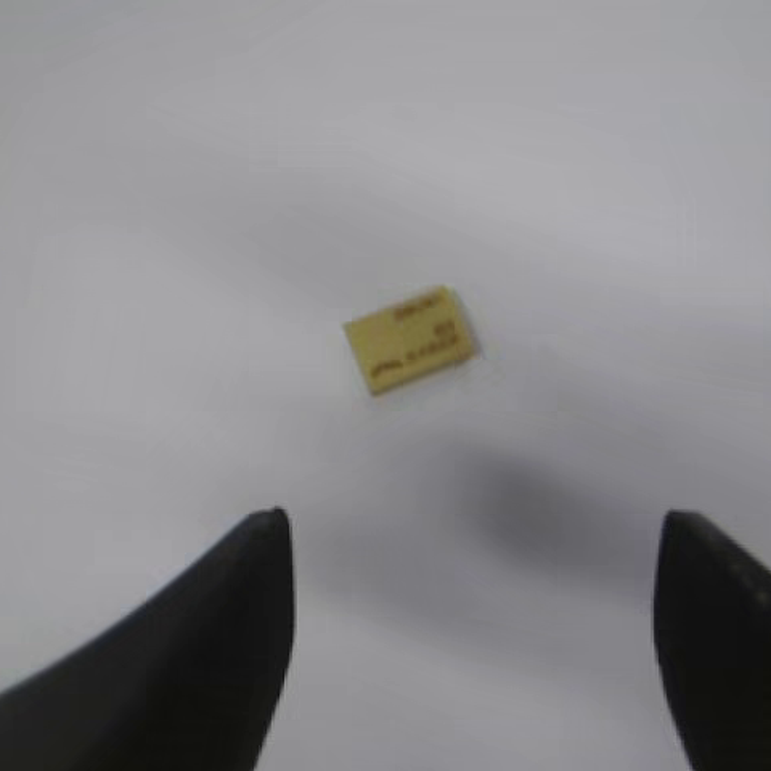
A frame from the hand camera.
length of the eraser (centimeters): 3
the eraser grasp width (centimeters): 2
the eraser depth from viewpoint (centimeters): 22
